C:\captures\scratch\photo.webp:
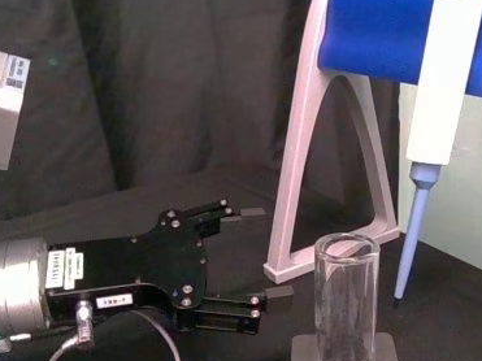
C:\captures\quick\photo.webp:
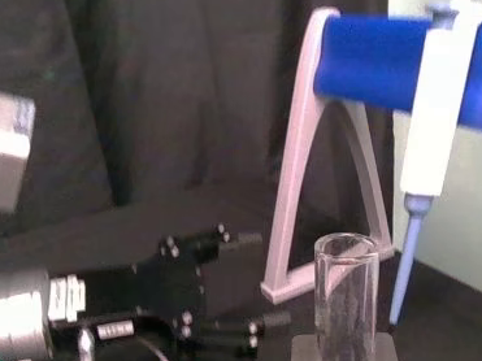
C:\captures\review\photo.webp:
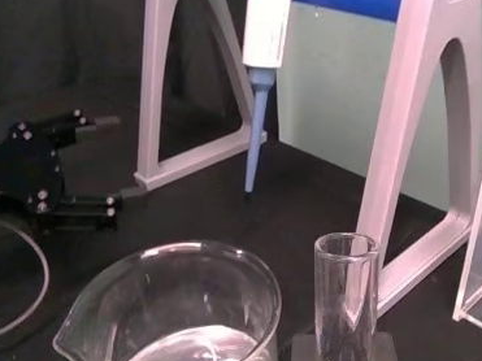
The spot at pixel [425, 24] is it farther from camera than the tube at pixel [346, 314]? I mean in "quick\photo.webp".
yes

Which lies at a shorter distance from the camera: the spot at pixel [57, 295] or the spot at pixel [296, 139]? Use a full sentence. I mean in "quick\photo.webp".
Between the spot at pixel [296, 139] and the spot at pixel [57, 295], the nearer to the camera turns out to be the spot at pixel [57, 295].

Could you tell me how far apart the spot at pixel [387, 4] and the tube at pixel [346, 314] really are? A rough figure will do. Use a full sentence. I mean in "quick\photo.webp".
The segment joining the spot at pixel [387, 4] and the tube at pixel [346, 314] has a length of 0.79 meters.

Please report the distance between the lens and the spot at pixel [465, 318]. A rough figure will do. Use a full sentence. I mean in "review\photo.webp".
Measured from the camera, the spot at pixel [465, 318] is 0.35 meters away.

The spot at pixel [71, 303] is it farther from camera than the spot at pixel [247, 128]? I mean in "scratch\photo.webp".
no

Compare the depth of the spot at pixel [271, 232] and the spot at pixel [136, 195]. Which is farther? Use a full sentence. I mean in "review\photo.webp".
When the spot at pixel [271, 232] and the spot at pixel [136, 195] are compared by camera distance, the farther is the spot at pixel [271, 232].

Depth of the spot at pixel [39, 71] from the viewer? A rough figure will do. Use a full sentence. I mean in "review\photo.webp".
The spot at pixel [39, 71] sits 0.79 meters from the camera.

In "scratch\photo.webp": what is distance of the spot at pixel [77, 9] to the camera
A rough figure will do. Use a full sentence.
The distance between the lens and the spot at pixel [77, 9] is 0.67 meters.

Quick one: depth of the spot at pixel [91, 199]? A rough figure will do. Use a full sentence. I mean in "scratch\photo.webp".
The spot at pixel [91, 199] is at a depth of 0.74 meters.

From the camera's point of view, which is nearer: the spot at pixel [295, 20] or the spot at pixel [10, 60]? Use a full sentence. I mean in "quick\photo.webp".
Of the spot at pixel [295, 20] and the spot at pixel [10, 60], the one in front from the camera's view is the spot at pixel [10, 60].

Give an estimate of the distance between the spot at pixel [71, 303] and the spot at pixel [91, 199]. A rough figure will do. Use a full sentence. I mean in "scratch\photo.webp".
The straight-line distance between the spot at pixel [71, 303] and the spot at pixel [91, 199] is 0.44 meters.

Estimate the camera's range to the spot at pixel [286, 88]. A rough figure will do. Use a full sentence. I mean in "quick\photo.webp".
In camera coordinates, the spot at pixel [286, 88] has a depth of 0.83 meters.

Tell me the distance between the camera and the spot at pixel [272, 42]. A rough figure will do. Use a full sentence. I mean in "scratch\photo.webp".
Judging by eye, the spot at pixel [272, 42] is 0.79 meters from the camera.

